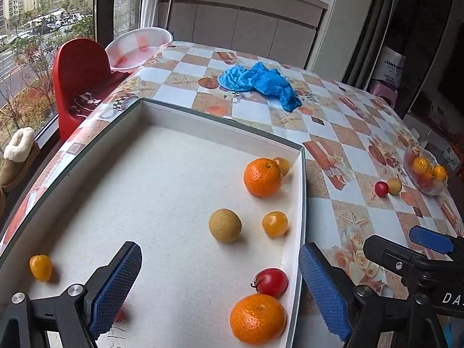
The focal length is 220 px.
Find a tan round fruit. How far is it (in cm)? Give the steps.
Position in the image: (224, 222)
Edge pixels: (212, 213), (236, 237)
Size in the image = sqrt((236 - 212)^2 + (237 - 213)^2) = 34 px
Physical size ≈ 2.7 cm
Distance = focal length * physical size / size in the image = 220 * 2.7 / 34 = 17.5 cm
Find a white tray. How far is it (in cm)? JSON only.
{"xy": [148, 183], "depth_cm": 21.2}
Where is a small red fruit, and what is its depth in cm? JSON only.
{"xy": [381, 188], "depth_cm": 25.9}
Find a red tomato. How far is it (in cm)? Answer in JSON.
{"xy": [270, 281], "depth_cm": 15.1}
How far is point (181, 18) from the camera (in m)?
1.244
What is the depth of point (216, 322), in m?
0.139
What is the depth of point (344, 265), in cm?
18.8
